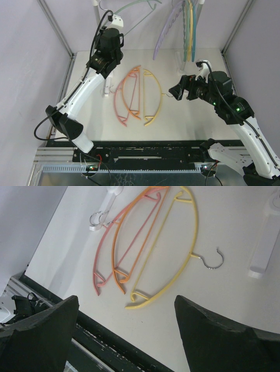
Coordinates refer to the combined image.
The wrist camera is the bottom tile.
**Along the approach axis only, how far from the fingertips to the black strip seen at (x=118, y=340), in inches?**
3.4 in

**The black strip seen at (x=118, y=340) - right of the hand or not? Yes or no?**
no

